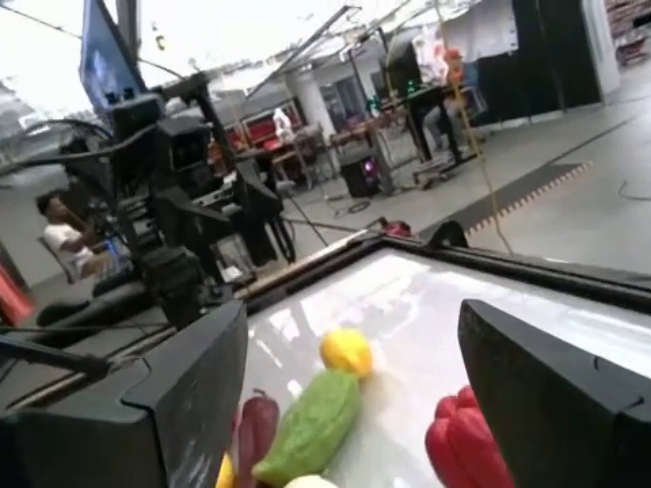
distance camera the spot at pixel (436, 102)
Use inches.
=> About 174.4 inches.
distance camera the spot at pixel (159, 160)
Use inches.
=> About 17.7 inches.
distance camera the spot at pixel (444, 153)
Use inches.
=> About 186.5 inches.
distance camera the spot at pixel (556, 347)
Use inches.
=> About 3.1 inches.
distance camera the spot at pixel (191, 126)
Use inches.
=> About 18.1 inches.
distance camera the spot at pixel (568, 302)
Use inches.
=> About 17.0 inches.
